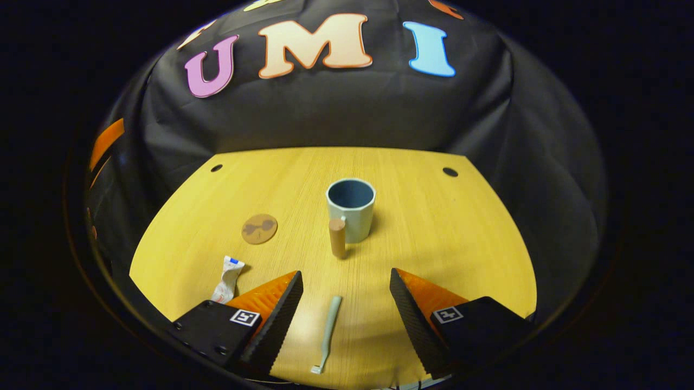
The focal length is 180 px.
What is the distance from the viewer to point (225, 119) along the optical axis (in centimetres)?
47.7

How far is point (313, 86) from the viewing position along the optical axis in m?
0.420

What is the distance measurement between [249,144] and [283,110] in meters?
0.219

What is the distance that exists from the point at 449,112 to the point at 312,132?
496mm

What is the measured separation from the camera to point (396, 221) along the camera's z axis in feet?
1.155

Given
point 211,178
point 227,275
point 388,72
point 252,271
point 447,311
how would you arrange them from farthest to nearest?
1. point 211,178
2. point 388,72
3. point 252,271
4. point 227,275
5. point 447,311

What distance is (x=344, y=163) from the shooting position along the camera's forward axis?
0.538 meters

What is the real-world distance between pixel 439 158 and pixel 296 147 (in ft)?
1.822

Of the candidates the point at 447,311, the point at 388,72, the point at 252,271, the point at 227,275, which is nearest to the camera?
the point at 447,311

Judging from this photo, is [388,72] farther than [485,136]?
No

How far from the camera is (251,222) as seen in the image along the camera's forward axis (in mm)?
342

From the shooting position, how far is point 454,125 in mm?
498

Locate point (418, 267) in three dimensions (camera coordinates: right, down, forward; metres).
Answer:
(0.124, 0.135, 0.266)

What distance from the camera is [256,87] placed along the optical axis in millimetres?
394

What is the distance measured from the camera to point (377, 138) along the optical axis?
1.875 ft

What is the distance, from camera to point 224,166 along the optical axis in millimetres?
545

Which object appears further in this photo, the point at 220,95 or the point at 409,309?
the point at 220,95

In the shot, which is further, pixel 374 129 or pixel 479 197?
pixel 374 129

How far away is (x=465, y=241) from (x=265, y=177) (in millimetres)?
553

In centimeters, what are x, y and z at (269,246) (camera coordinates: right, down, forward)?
(-15.0, 10.2, 30.1)

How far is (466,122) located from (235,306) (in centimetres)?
76.8

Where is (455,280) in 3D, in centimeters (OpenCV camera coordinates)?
(19.4, 16.4, 23.4)

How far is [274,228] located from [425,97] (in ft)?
1.986
